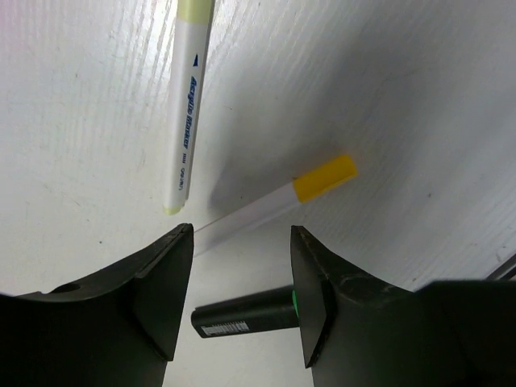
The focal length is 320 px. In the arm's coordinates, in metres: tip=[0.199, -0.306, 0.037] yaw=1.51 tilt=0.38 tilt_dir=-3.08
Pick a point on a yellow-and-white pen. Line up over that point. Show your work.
Yellow-and-white pen: pixel (194, 12)
Where the gripper would land: (244, 206)
Error right in the picture ~ -0.017 m
Error up in the picture ~ 0.090 m
Picture right, in the arm's axes = (cos(yaw), sin(yaw)) = (cos(1.51), sin(1.51)) = (0.061, 0.998)
Picture up, in the arm's axes = (-sin(yaw), cos(yaw)) = (-0.998, 0.061)
Move = error right * picture right + error up * picture up = -0.017 * (0.061, 0.998) + 0.090 * (-0.998, 0.061) = (-0.091, -0.011) m
New position = tip + move = (0.199, -0.306) + (-0.091, -0.011) = (0.108, -0.317) m
Length of the move = sqrt((-0.091)**2 + (-0.011)**2) = 0.092 m
Already lined up (within 0.02 m)? 0.092 >= 0.02, so no
